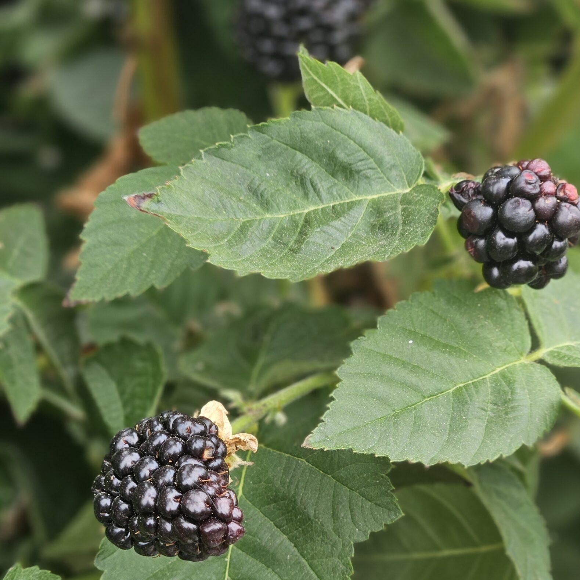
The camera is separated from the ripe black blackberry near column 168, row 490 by 17.9 cm.
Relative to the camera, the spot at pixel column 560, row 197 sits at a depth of 19.3 cm.
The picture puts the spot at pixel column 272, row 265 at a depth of 18.4 cm.
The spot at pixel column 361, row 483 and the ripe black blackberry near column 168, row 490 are 2.9 cm apart.
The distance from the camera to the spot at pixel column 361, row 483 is 18.9 cm.
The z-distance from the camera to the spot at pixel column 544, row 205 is 18.9 cm.
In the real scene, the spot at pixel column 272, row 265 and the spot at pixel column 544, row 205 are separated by 4.2 cm, point to point.
